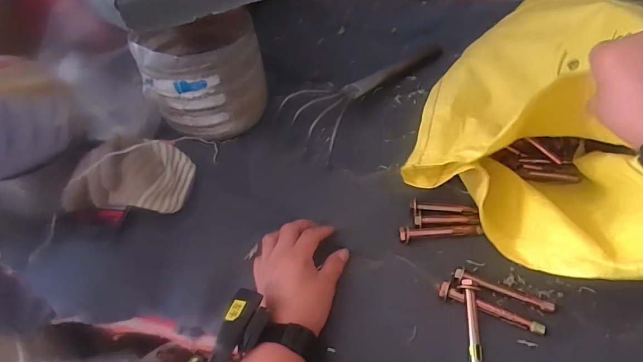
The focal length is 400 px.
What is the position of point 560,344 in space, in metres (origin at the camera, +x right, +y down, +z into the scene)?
(0.237, 0.162, 0.388)

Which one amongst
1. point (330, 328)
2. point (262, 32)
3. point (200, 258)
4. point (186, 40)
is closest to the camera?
point (330, 328)

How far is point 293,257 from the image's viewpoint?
429mm

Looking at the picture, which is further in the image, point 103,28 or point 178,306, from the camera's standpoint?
point 103,28

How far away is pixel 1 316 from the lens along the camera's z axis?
0.484 m

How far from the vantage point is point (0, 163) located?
16.33 inches

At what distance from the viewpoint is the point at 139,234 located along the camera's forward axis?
0.478 m

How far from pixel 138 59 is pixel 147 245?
9.26 inches

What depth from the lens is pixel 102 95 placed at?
0.618m

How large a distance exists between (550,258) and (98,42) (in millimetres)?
676

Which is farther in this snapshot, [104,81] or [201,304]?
[104,81]

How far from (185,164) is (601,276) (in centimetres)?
46.0

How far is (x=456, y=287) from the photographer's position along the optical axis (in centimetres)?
42.4

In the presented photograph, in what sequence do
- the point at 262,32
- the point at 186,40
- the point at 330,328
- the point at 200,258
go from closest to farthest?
the point at 330,328
the point at 200,258
the point at 186,40
the point at 262,32

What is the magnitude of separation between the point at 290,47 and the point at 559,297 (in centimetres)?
56.2

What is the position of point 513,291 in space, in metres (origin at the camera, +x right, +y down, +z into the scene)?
(0.208, 0.120, 0.424)

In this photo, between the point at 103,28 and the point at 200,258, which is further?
the point at 103,28

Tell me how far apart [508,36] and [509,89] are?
3.37 inches

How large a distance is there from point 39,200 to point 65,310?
0.141 metres

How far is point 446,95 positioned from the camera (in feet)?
1.656

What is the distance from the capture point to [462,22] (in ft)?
2.347

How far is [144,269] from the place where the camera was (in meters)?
0.472

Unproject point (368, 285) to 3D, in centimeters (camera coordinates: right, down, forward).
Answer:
(5.3, 11.6, 44.0)
